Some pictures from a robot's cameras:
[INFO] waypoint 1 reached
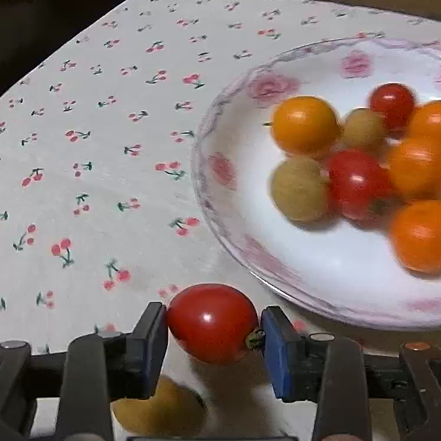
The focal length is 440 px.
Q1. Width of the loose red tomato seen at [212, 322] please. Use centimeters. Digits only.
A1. 2.8

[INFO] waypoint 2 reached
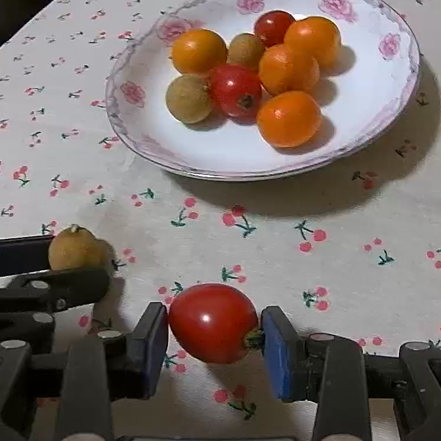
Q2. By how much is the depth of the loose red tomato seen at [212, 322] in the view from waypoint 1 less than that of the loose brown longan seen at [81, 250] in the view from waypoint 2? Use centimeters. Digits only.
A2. 8.2

